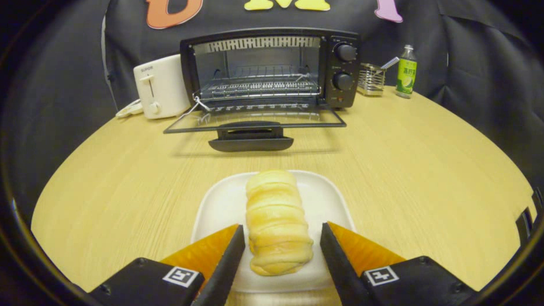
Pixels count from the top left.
Question: What is the depth value of the desk at x=431, y=173? Roughly is fine.
Answer: That's 8 in.

Question: How far away from the viewer does the white plate at x=218, y=208 sit? Roughly is fine.
Answer: Maybe 7 in.

Question: how far is it the white plate at x=218, y=208 to the white toaster at x=159, y=84
Roughly is fine.
Answer: They're about 13 in apart.

